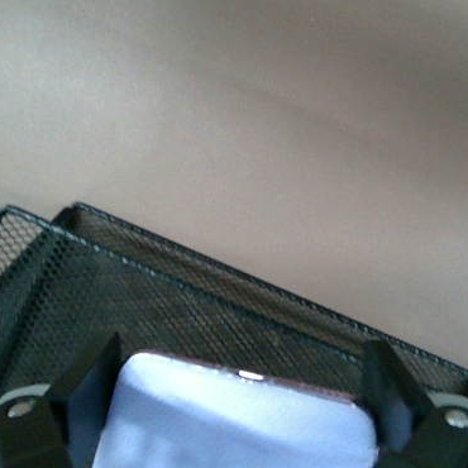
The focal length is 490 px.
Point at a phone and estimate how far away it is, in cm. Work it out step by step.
Location: (185, 418)
Endpoints: (109, 413), (367, 413)
Apparent size = 367 - 109 = 258 px
Real size ≈ 6.9 cm
Distance from the camera = focal length · real size / apparent size = 490 · 6.9 / 258 = 13.1 cm
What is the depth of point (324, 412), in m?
0.126
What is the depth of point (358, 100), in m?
0.269
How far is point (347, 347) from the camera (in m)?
0.261
